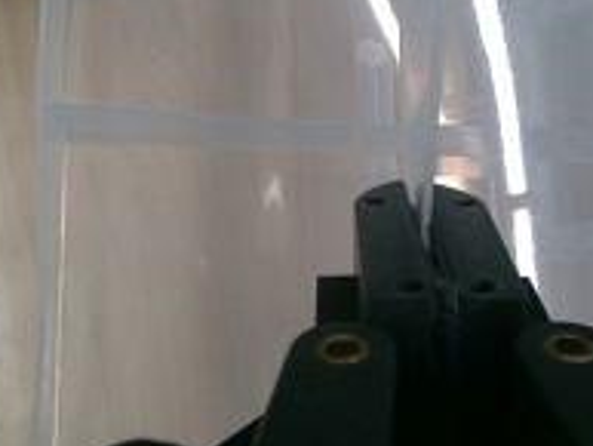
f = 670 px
Q: Relative to the camera, is the spot at 99,290 farther off than the spot at 376,413? Return a boolean.
A: True
Q: Find the distance between the spot at 311,124 and the camera. (in mm) Roughly is fine. Spell it out.
A: Three hundred four millimetres.
Q: Tell me the distance from the camera to the spot at 192,426. (in mm) Roughly is fine. Spell it out.
A: Two hundred seventy-eight millimetres.
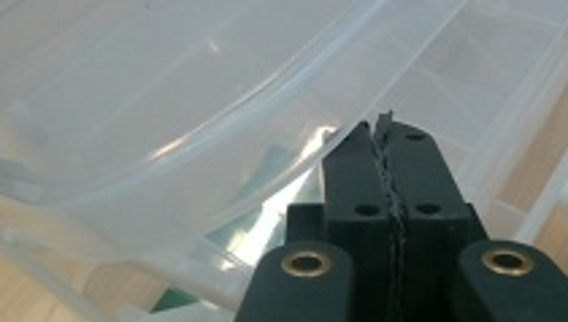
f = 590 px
Q: Find the distance between the spot at 439,307 and the camera. (in mm) Roughly is fine. Spell it out.
A: Eighty-four millimetres.
Q: Tell me the distance from the camera to the spot at 288,309. (in mm) Roughly is fine. Spell it out.
A: Sixty-eight millimetres.
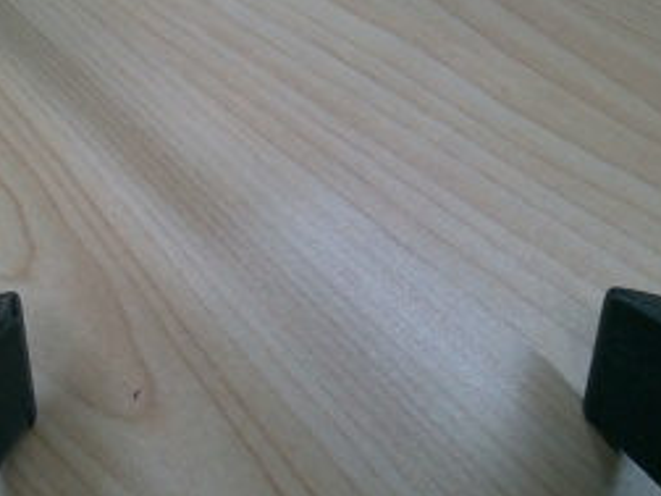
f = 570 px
Q: Find the distance between the spot at 56,216 and the camera. (in mm) Roughly is fine. Spell it out.
A: One hundred seven millimetres.
Q: Tell me the distance from the camera to the spot at 266,373. (in mm) Roughly is fine. Spell it out.
A: Ninety-seven millimetres.
